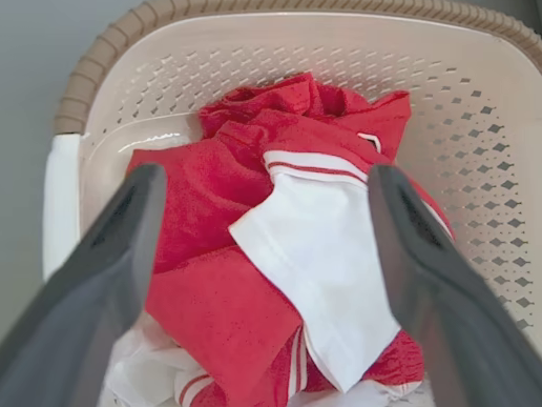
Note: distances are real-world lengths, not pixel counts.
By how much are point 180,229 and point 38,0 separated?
0.171 meters

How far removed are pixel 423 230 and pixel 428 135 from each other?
0.853ft

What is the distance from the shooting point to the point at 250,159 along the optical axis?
10.38 inches

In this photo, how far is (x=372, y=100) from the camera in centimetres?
32.4

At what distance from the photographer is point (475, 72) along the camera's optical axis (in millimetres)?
295

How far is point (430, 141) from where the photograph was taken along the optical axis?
0.336 m

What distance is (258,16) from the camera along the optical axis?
22.0 cm

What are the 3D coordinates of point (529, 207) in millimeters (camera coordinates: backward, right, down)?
(-305, 150, 2)

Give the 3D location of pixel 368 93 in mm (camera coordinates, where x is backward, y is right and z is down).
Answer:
(-319, 60, -69)

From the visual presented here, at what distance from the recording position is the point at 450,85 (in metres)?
0.309

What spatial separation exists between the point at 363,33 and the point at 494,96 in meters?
0.094

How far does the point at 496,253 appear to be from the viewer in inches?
12.54

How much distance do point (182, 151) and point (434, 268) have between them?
0.191m

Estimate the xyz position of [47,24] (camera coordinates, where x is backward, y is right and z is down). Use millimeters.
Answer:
(-295, -136, -108)

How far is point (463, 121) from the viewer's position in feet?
1.040

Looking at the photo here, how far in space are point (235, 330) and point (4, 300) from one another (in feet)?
0.446

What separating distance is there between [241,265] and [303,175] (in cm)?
5.5

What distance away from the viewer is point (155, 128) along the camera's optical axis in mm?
270
